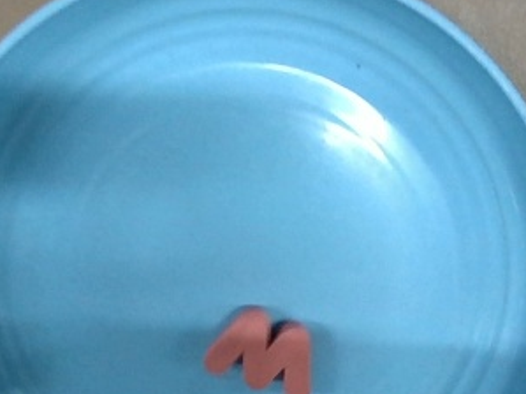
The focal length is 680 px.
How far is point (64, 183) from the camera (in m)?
0.211
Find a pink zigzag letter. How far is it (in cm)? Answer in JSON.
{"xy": [245, 342], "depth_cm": 21.7}
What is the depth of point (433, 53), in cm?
20.0
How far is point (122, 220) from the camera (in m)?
0.214
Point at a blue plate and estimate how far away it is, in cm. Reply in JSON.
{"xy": [219, 131], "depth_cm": 21.2}
